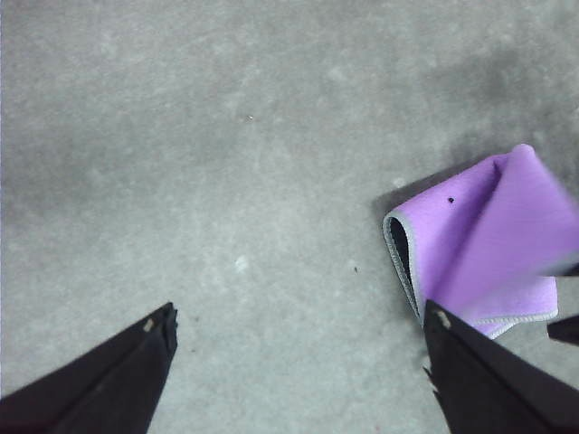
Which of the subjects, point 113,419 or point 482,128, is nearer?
point 113,419

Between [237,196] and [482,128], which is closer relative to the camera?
[237,196]

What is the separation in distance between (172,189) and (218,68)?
8.4 centimetres

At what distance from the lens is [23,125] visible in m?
0.240

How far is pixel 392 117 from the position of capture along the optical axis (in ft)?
0.980

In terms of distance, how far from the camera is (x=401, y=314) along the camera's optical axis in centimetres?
30.1

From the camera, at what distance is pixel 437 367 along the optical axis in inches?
4.46

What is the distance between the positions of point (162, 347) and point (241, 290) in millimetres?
163

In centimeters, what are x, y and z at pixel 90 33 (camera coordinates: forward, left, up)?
(24.9, 12.7, 11.0)

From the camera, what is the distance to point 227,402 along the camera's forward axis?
26.9 cm

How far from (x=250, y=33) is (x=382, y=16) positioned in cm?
9.8

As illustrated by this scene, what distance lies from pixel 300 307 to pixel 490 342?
19.1cm

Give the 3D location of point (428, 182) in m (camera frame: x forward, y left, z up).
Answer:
(0.306, -0.094, 0.025)

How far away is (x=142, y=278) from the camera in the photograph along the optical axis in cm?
25.6

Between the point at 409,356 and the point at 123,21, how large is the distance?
0.971 ft

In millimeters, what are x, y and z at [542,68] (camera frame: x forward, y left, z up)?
(332, -194, 119)

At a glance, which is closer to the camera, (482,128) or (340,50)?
(340,50)

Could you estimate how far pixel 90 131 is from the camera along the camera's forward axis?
0.249 meters

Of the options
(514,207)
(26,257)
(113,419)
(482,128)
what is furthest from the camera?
(482,128)

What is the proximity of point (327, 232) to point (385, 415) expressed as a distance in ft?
0.456

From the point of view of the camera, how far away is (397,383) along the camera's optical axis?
0.300 metres

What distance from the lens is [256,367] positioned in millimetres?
274

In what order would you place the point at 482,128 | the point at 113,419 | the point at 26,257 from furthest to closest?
the point at 482,128 > the point at 26,257 > the point at 113,419
